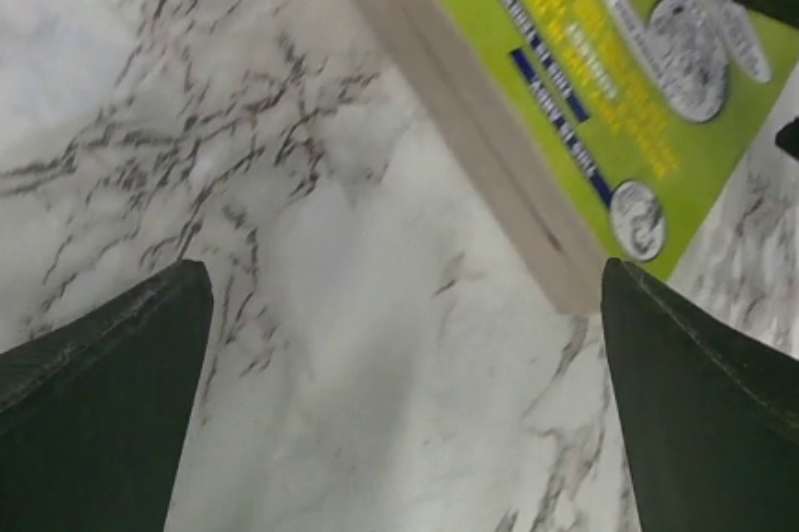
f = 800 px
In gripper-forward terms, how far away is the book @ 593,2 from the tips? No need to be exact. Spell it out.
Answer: one hundred three millimetres
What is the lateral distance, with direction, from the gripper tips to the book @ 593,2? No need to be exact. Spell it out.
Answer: right: fifty-one millimetres
